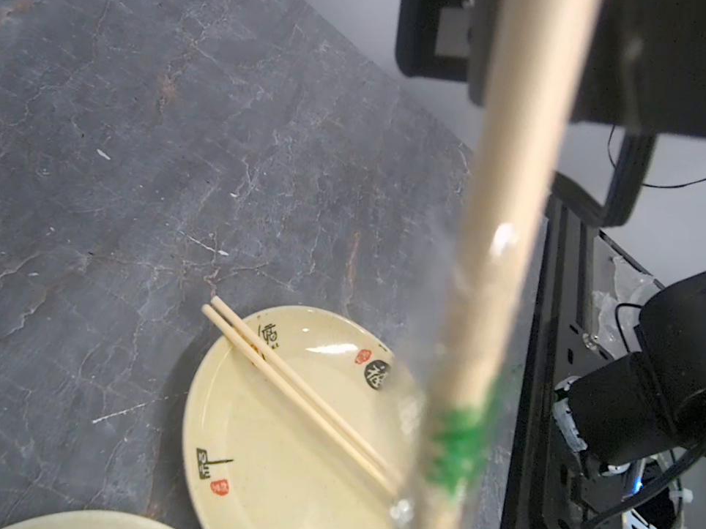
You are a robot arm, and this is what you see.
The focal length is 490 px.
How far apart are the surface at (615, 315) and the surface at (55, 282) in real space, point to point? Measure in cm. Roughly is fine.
The distance is about 50 cm.
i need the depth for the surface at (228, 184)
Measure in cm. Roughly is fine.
33 cm or so.
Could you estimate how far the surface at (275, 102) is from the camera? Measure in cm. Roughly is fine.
Somewhere near 41 cm.
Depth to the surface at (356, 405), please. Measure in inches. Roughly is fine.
Its depth is about 11 in.
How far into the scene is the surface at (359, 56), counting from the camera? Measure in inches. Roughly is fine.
It's 21 in away.
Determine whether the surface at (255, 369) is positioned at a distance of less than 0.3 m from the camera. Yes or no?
Yes.
